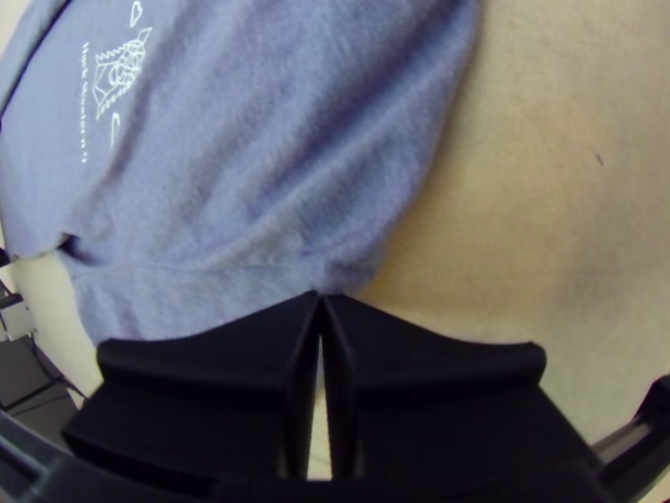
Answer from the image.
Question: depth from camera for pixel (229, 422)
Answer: Close to 3.6 cm.

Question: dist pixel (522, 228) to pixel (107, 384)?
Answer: About 11.1 cm, straight-line.

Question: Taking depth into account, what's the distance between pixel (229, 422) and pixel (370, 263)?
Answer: 7.3 cm or so.

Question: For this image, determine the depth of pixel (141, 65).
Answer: It's roughly 11.4 cm from the lens.

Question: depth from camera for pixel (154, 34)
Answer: The camera is 10.8 cm from pixel (154, 34).

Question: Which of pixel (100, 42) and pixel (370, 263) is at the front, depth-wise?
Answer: Pixel (370, 263), by the look of it.

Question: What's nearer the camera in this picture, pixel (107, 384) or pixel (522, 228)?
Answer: Pixel (107, 384), by the look of it.

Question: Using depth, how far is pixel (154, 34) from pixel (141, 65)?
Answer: Looks like 1.7 cm.

